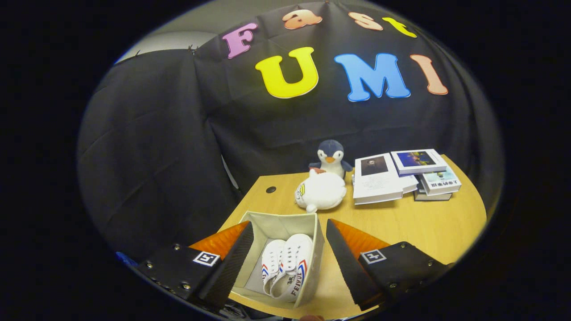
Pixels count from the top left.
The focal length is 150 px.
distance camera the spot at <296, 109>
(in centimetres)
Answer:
71.1 cm
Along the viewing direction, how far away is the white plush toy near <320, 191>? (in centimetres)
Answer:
47.8 cm
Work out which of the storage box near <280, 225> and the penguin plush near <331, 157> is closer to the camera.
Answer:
the storage box
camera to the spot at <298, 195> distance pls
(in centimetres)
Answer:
53.2 cm
